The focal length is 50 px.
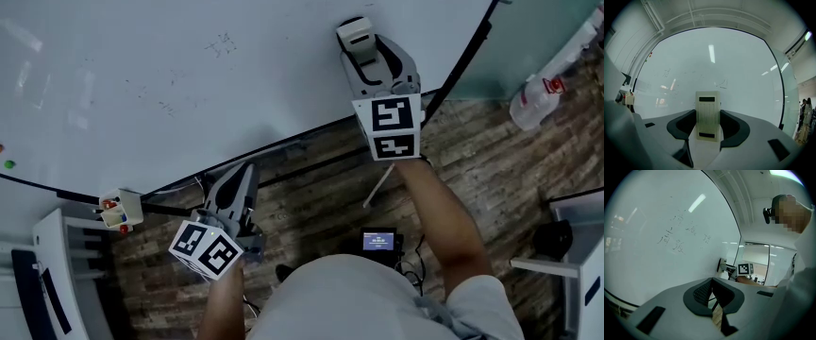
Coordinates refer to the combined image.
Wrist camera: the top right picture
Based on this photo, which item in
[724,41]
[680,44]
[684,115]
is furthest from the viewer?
[680,44]

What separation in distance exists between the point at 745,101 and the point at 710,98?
0.097 m

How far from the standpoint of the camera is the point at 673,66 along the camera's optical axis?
175 millimetres

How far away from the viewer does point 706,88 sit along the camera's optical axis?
0.135 meters

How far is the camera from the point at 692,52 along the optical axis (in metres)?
0.183

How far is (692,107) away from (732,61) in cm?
19.0

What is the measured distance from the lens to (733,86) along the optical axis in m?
0.129

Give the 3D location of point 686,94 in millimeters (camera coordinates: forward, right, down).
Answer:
(136, -68, 26)

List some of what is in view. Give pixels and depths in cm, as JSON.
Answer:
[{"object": "eraser", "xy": [707, 109], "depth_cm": 9.1}, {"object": "whiteboard", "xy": [743, 56], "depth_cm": 15.3}]

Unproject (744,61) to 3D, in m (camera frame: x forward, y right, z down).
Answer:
(0.146, 0.122, -0.082)

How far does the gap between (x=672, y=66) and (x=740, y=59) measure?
0.268 metres

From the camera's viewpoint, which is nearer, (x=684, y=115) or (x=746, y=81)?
(x=684, y=115)

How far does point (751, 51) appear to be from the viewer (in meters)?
0.158

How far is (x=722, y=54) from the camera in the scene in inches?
6.35

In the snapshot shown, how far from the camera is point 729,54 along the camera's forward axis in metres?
0.159

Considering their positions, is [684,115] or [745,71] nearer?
[684,115]

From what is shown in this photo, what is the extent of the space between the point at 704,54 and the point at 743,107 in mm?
209

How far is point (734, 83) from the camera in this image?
0.130 m
